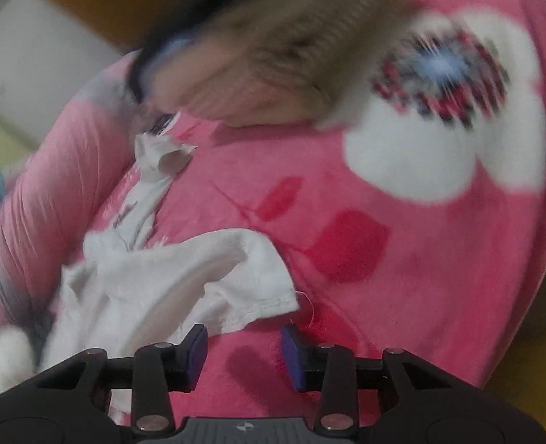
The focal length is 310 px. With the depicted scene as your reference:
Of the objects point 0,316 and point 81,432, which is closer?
point 81,432

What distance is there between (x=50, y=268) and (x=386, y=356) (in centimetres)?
91.2

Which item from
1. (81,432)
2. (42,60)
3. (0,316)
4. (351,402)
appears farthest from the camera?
(42,60)

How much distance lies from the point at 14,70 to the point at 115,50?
0.903 meters

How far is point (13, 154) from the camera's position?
1640mm

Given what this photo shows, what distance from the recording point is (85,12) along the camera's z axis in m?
1.559

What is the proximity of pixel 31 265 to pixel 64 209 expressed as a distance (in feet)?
0.616

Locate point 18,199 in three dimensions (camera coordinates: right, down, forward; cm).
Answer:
(-68.9, -8.3, 66.1)

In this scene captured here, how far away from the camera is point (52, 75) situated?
181.1 centimetres

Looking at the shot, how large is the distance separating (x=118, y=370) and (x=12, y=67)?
2857 mm

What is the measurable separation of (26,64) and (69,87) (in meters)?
0.471

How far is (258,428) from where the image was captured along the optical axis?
0.053 m

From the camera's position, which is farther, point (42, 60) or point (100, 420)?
point (42, 60)

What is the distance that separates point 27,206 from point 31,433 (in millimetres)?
864

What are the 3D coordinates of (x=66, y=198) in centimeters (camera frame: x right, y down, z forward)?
(-53.4, -7.4, 69.9)

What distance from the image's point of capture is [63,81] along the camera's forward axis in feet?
6.133

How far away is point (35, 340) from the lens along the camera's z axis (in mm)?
545

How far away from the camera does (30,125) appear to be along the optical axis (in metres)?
1.893

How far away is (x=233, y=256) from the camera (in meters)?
0.205

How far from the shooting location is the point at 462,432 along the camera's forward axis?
0.153ft

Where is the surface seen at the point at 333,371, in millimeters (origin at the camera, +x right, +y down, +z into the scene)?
(17, 40, 79)

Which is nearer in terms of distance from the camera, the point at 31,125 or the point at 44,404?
the point at 44,404

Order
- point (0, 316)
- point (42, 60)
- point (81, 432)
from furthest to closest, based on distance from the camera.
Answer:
1. point (42, 60)
2. point (0, 316)
3. point (81, 432)
